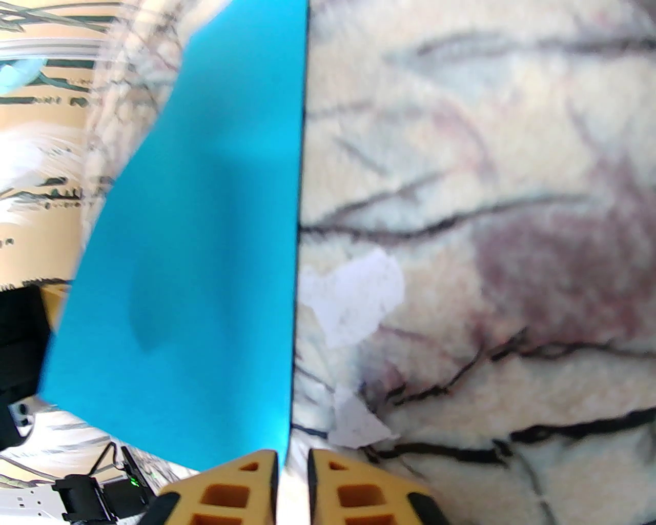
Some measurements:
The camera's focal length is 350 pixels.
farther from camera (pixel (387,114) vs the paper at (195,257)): the paper at (195,257)
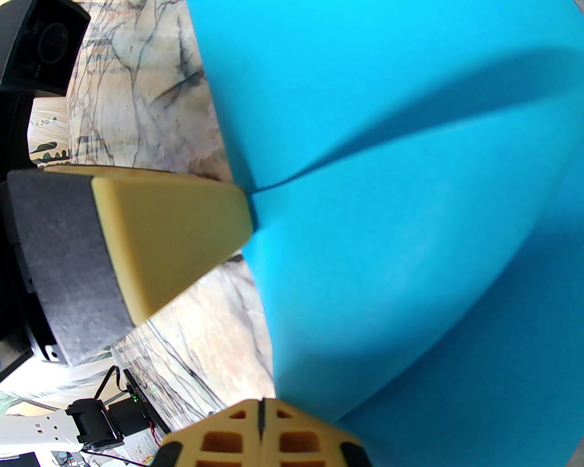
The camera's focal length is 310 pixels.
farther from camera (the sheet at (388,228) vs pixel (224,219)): pixel (224,219)
